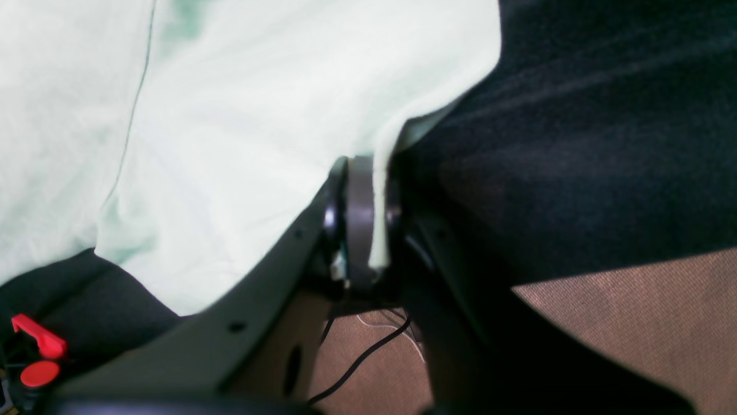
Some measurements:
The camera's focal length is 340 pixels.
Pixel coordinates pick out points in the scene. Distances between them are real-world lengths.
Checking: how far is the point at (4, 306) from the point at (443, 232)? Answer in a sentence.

It's about 13.2 inches.

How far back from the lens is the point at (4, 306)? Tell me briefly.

Estimated at 9.6 inches.

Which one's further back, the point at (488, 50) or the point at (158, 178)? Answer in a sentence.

I'd go with the point at (158, 178).

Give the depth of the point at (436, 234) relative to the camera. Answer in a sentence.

It's about 3.2 inches away.

